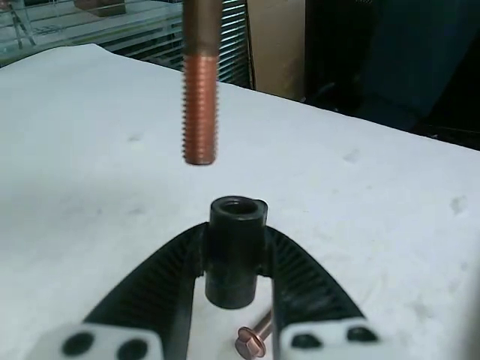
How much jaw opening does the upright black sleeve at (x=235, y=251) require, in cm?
2cm
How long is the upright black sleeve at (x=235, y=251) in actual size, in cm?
4cm
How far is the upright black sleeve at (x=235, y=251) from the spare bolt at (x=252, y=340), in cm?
11cm
